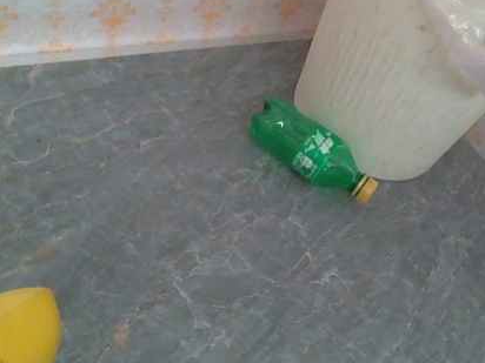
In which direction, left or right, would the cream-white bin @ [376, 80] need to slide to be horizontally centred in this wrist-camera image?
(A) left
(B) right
(A) left
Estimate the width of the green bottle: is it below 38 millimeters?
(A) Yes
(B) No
(B) No
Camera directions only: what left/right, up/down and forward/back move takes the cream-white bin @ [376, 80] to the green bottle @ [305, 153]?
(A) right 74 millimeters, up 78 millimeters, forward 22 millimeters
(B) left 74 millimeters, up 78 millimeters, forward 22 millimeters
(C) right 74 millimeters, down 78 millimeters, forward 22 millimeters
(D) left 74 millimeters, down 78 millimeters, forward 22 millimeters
(D) left 74 millimeters, down 78 millimeters, forward 22 millimeters
